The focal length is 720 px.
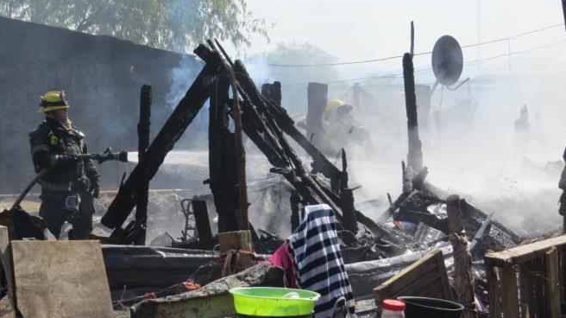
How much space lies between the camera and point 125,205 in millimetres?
10337

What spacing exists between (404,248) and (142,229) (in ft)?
13.1

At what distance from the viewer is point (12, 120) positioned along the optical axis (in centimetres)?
1930

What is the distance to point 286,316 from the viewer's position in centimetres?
401

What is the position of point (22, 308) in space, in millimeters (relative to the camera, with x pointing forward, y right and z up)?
(4498, -1634, -941)

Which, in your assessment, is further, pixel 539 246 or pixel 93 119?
pixel 93 119

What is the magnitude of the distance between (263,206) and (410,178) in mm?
3604

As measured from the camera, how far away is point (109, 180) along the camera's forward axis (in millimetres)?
20953

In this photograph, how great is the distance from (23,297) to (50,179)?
5.03m

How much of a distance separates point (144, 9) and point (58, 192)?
24.0 meters

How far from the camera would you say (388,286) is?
5309 mm

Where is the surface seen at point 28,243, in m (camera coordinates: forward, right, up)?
(4.77, -1.70, -0.56)

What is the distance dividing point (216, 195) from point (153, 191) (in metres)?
8.97

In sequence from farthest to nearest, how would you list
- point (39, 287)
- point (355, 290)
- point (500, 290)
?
point (355, 290)
point (500, 290)
point (39, 287)

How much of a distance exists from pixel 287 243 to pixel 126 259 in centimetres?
286

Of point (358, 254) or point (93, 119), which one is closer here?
point (358, 254)

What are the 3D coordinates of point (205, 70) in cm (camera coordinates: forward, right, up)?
(1027, -110, 126)

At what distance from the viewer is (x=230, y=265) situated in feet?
20.2

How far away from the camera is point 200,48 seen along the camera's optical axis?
10029 millimetres

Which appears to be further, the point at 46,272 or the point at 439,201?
the point at 439,201

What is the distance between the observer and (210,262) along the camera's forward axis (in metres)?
7.82

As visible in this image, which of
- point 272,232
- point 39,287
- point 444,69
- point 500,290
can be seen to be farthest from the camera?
point 444,69

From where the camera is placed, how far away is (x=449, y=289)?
5826 millimetres
